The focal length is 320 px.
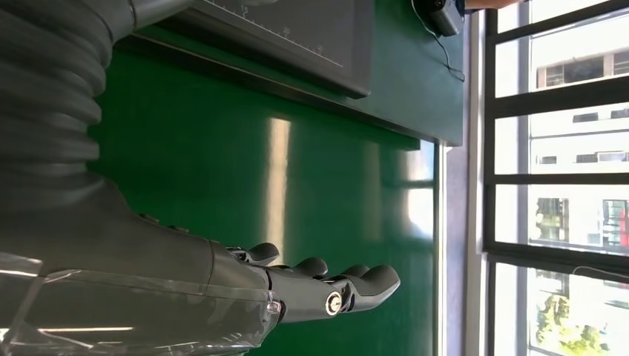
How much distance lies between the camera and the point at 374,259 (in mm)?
497

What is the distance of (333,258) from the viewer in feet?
1.407

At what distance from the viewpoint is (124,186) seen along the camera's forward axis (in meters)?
0.255
